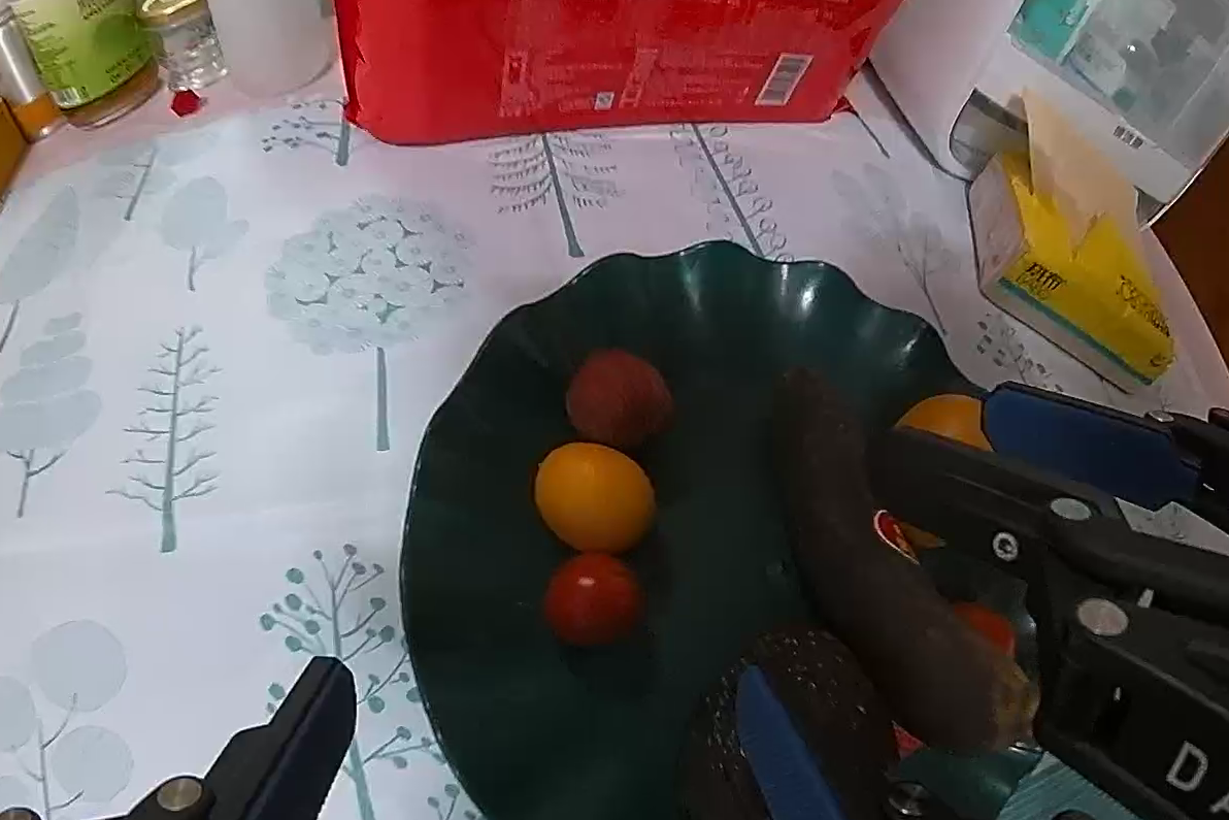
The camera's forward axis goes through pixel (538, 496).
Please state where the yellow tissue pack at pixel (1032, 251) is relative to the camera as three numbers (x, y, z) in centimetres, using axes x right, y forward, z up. 24.7, 22.7, 12.7
